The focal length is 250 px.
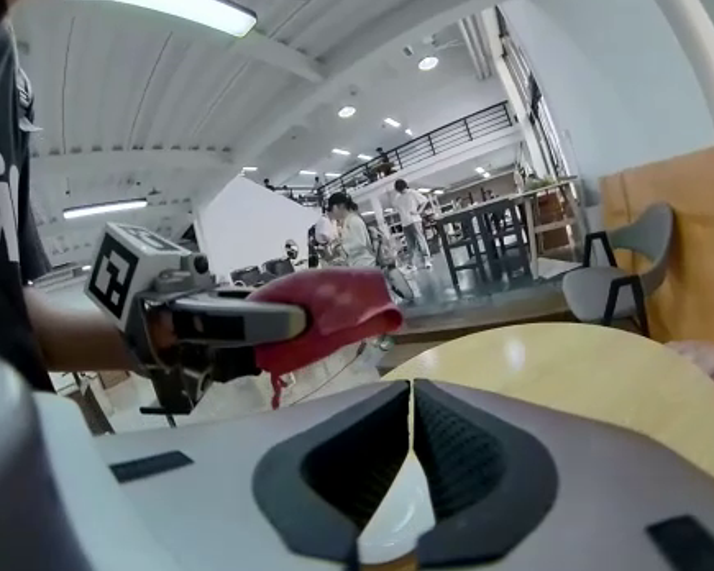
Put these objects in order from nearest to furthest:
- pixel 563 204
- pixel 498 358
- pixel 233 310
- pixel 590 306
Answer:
pixel 233 310 → pixel 498 358 → pixel 590 306 → pixel 563 204

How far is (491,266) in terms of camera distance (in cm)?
235.5

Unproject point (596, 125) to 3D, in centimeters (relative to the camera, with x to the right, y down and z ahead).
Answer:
(159.3, -108.0, 95.8)

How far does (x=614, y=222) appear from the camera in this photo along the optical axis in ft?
3.284

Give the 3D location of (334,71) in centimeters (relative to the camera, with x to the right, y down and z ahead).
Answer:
(-32.7, -209.0, 194.4)

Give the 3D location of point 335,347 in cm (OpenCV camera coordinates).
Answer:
(-1.8, 5.1, 20.6)

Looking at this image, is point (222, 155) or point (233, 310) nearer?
point (233, 310)

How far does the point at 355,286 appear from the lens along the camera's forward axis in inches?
9.11

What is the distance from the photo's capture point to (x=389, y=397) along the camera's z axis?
0.096 m

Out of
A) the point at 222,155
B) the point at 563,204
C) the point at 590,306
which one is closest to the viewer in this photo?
the point at 590,306

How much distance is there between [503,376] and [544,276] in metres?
1.980

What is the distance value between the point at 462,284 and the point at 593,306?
73.10 inches

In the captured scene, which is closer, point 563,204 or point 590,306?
point 590,306

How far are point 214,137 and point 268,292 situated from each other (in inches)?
148.51

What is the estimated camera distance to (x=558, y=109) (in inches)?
61.86

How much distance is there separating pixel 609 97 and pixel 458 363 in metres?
1.652

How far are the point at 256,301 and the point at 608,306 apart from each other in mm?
1197

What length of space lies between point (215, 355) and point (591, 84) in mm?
2085

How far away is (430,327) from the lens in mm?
2090

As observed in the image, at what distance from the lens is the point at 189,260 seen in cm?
22.0

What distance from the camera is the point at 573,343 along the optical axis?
34.3 centimetres

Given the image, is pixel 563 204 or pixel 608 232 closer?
pixel 608 232

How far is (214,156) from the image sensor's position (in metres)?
3.203
